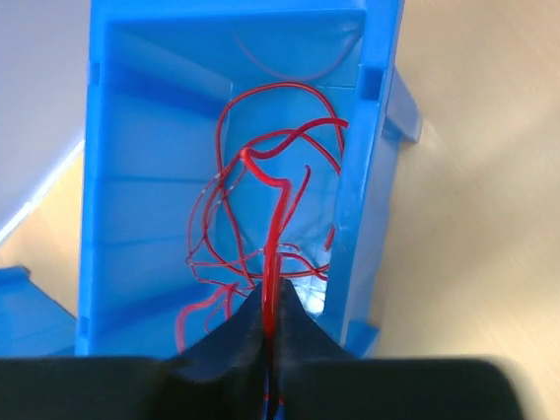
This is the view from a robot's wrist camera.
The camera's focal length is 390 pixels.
Is the arm lined up on the large blue plastic bin at (170, 59), give or take 0.04 m? Write 1 for yes and 0 for no.

0

Tell me the distance from the viewpoint to the smaller blue bin at (18, 320).

It's about 0.353 m away.

How far past the fingertips, in the pointing direction, is the large blue plastic bin at (170, 59)?

The large blue plastic bin at (170, 59) is 0.138 m ahead.

How far left or right of the fingertips is the smaller blue bin at (18, 320)?

Just about 0.242 m left.

